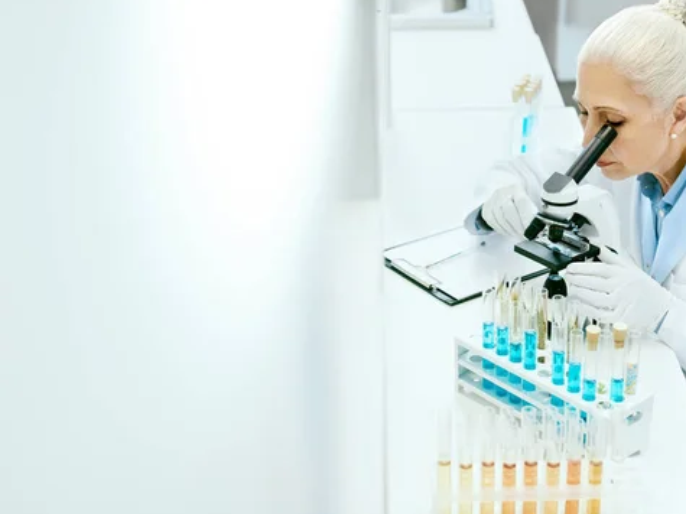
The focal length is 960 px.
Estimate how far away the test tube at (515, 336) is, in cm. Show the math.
Endpoints: (515, 283), (515, 404)
Real size ≈ 21.2 cm
Apparent size = 404 - 283 = 121 px
Depth = focal length × real size / apparent size = 960 × 21.2 / 121 = 168.2 cm
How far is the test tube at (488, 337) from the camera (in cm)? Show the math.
Endpoints: (488, 291), (488, 373)
Real size ≈ 15.0 cm
Apparent size = 373 - 291 = 82 px
Depth = focal length × real size / apparent size = 960 × 15.0 / 82 = 175.6 cm
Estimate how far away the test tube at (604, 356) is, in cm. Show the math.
Endpoints: (606, 323), (602, 397)
Real size ≈ 13.1 cm
Apparent size = √((606 - 602)² + (397 - 323)²) = 74 px
Depth = focal length × real size / apparent size = 960 × 13.1 / 74 = 169.9 cm
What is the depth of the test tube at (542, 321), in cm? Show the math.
Endpoints: (542, 288), (541, 364)
Real size ≈ 13.6 cm
Apparent size = √((542 - 541)² + (364 - 288)²) = 76 px
Depth = focal length × real size / apparent size = 960 × 13.6 / 76 = 171.8 cm
